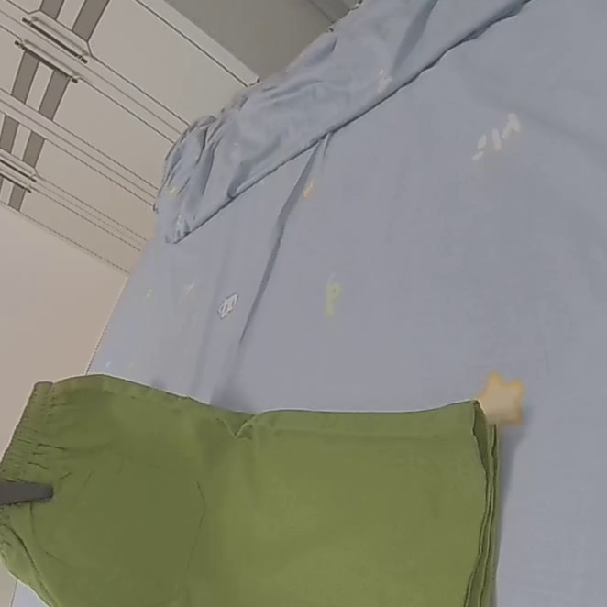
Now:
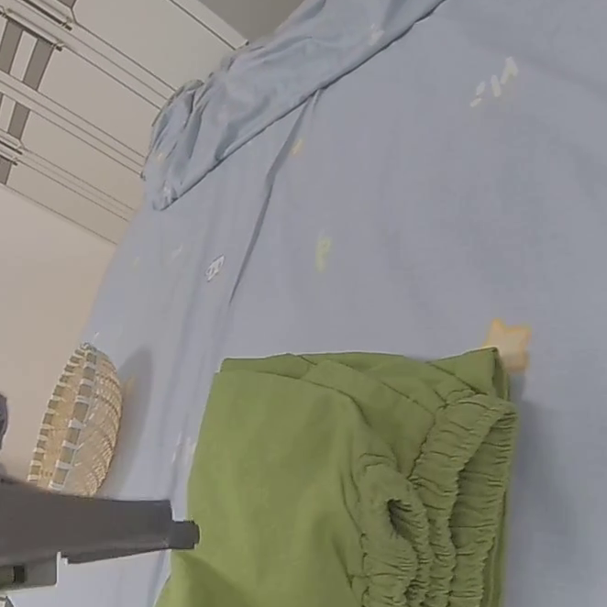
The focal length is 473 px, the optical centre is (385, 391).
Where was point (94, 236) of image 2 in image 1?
[105, 263]
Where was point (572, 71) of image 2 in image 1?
[570, 126]
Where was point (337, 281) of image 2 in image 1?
[347, 325]
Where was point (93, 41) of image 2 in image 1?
[109, 74]
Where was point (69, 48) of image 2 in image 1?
[84, 80]
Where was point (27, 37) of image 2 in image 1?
[43, 68]
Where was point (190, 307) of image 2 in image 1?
[203, 343]
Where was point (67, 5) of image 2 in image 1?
[83, 39]
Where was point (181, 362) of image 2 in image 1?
[194, 397]
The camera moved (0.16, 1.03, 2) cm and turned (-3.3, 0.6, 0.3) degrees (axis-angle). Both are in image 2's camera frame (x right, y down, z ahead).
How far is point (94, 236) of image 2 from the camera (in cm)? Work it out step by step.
Match in image 1: (105, 263)
Lens distortion: too large to triangulate
Depth by eye: about 218.3 cm
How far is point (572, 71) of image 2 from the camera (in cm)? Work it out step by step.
Match in image 1: (570, 126)
Lens distortion: too large to triangulate
Depth by eye: about 28.5 cm
